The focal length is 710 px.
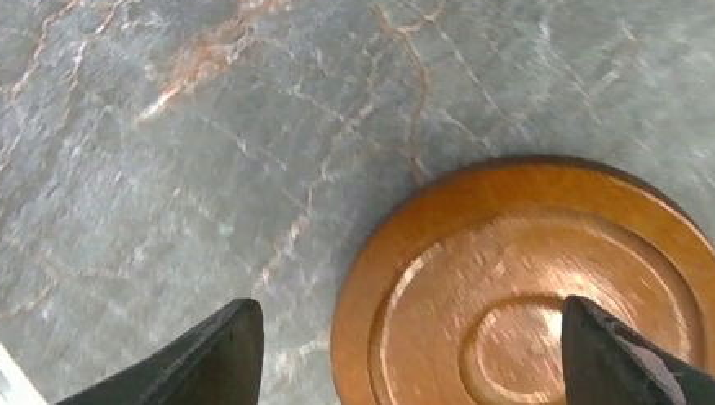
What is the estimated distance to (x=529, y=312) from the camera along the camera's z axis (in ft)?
0.604

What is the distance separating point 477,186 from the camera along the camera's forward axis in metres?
0.176

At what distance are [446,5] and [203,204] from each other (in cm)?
8.4

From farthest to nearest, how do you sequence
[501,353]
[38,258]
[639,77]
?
[38,258] > [501,353] > [639,77]

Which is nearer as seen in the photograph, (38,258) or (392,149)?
(392,149)

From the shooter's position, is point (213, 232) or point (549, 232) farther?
point (213, 232)

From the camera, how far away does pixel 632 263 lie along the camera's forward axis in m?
0.174

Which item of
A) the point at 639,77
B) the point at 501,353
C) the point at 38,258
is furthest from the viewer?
the point at 38,258

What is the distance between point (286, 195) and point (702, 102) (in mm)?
108

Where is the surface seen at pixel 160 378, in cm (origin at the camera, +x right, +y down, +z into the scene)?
(-2.7, 2.5, 10.1)

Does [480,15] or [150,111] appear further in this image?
[150,111]

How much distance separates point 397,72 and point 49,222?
0.358 ft

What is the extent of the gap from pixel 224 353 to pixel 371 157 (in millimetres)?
79

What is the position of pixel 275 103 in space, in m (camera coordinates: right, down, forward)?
(-0.021, -0.025, 0.185)

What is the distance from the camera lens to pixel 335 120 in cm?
18.3

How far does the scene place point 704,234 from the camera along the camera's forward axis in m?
0.173

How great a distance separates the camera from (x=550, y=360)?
0.188 m

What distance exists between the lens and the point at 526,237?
0.177 metres

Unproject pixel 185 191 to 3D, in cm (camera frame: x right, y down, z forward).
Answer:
(-4.6, -0.3, 19.7)

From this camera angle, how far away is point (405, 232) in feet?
0.598

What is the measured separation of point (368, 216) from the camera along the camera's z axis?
0.190 meters

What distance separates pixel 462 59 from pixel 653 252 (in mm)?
68

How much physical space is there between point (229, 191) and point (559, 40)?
0.095 metres
